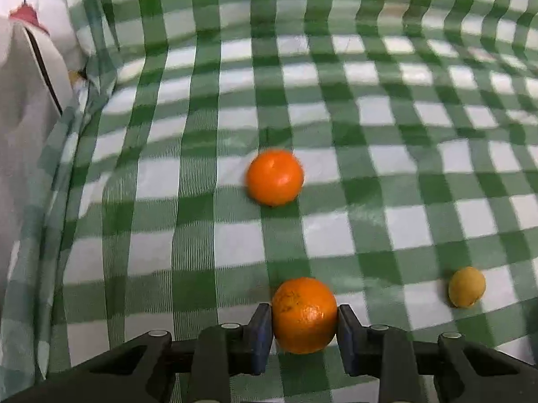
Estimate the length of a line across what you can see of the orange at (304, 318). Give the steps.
Actual span ≈ 3.5 cm
Endpoints: (301, 277), (308, 353)
Span in the image = √((308 - 301)² + (353 - 277)²) = 76 px
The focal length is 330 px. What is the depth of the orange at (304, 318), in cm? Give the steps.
Depth = focal length × actual span / span in the image = 330 × 3.5 / 76 = 15.2 cm
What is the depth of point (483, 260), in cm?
23.1
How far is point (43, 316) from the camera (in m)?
0.170
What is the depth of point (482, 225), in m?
0.243
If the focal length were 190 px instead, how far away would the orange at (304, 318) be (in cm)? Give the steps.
Depth = focal length × actual span / span in the image = 190 × 3.5 / 76 = 8.8 cm
